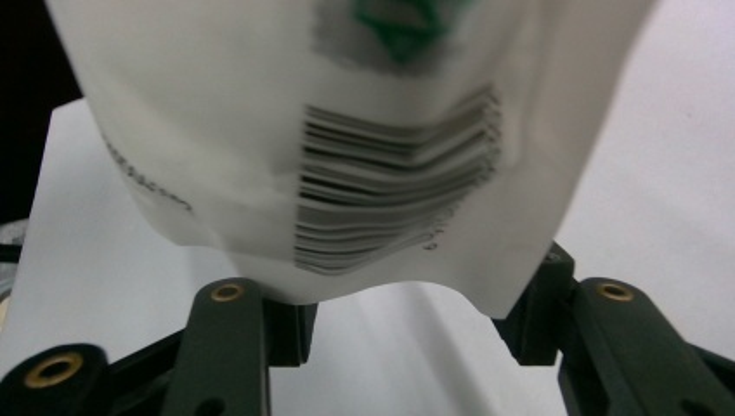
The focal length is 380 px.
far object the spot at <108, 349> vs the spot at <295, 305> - The spot at <108, 349>
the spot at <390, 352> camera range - 134 millimeters
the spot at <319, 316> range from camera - 148 millimeters
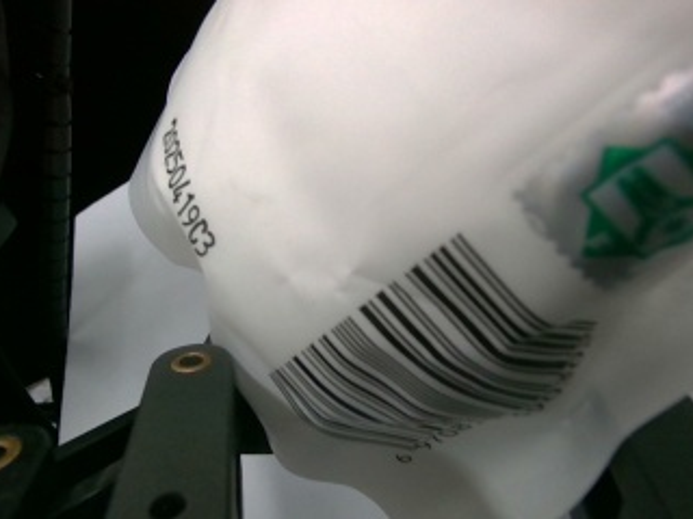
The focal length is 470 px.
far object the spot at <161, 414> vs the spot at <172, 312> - The spot at <172, 312>
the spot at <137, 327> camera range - 235 millimeters
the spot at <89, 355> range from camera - 235 millimeters
